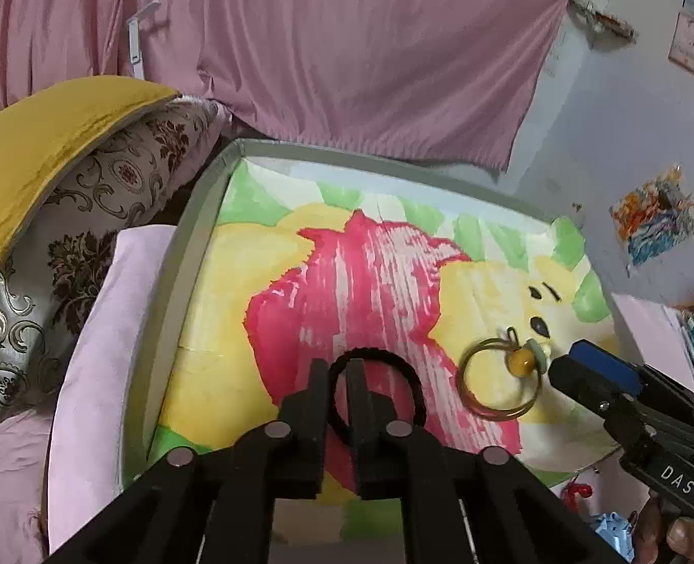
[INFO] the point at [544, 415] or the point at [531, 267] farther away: The point at [531, 267]
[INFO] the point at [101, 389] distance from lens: 11.0 cm
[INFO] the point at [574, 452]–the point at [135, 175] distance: 66.1 cm
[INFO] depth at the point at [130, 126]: 45.6 cm
